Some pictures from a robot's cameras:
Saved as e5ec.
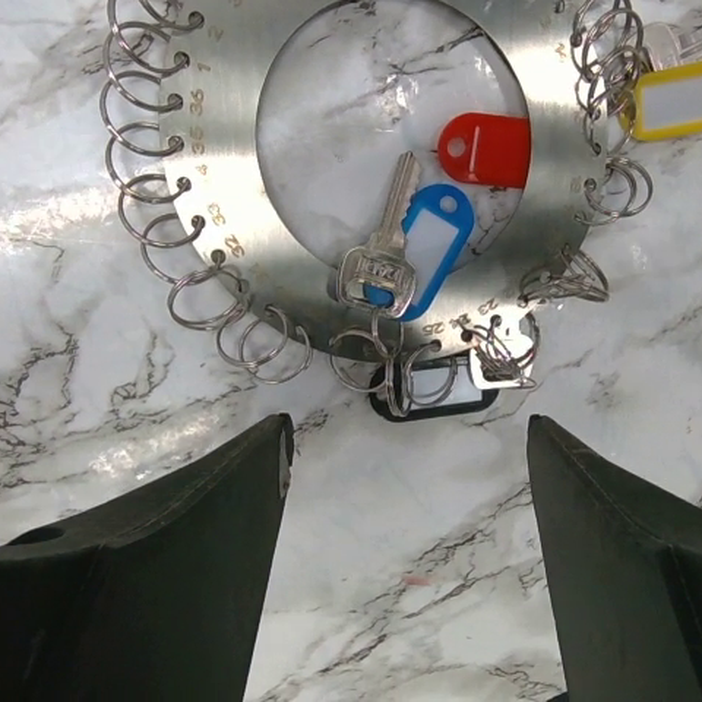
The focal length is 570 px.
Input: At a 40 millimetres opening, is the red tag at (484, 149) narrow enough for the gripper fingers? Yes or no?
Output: yes
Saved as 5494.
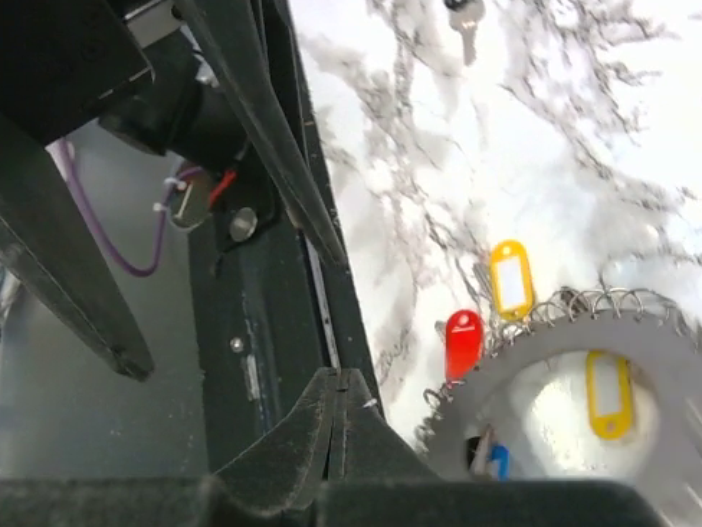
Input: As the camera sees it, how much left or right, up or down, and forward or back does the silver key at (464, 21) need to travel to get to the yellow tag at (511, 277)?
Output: right 15 millimetres, down 181 millimetres, back 68 millimetres
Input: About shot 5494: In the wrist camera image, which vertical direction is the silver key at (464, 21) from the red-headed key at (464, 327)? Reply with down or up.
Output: up
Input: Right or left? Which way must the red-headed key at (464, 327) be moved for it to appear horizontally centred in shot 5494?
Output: left
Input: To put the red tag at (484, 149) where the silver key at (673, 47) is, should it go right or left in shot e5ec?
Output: right
